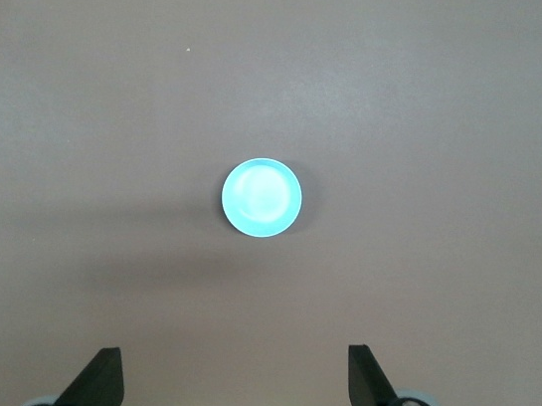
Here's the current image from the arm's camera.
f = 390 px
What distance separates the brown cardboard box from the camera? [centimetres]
can't see any brown cardboard box
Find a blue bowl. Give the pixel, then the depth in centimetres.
x=261, y=197, 60.0 cm
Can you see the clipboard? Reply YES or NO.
NO
